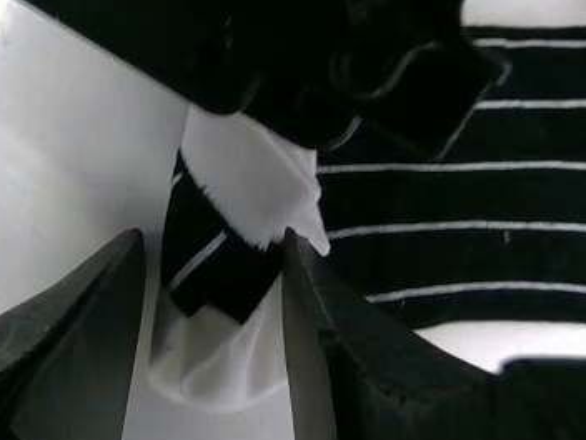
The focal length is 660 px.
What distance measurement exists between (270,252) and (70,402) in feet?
0.19

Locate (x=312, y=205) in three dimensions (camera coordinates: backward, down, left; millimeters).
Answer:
(-144, -3, -4)

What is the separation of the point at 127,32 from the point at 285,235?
0.08 meters

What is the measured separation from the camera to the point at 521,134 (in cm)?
17.7

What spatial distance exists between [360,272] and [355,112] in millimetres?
104

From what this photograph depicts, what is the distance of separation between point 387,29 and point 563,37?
0.14 meters

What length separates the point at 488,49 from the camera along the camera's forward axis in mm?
176

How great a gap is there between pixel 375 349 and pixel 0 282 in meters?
0.09

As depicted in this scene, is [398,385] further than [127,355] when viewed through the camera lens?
No

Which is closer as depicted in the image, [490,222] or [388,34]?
[388,34]

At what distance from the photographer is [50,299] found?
10.0cm

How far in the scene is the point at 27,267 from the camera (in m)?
0.14

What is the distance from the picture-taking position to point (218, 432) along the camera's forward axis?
160 millimetres

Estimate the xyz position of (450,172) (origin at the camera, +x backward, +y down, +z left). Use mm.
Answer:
(-171, -12, -40)

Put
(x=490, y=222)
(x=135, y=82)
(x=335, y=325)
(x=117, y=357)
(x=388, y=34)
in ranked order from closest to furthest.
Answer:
1. (x=388, y=34)
2. (x=335, y=325)
3. (x=117, y=357)
4. (x=135, y=82)
5. (x=490, y=222)

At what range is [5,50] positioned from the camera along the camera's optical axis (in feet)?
0.46

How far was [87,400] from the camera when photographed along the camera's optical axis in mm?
97

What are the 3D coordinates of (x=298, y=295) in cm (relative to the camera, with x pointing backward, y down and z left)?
(-11.6, 1.3, -0.1)

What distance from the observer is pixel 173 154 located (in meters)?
0.15

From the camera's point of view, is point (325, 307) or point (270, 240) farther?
point (270, 240)

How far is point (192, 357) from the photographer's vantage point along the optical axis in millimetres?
142

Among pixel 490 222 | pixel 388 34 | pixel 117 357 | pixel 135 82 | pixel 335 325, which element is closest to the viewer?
pixel 388 34
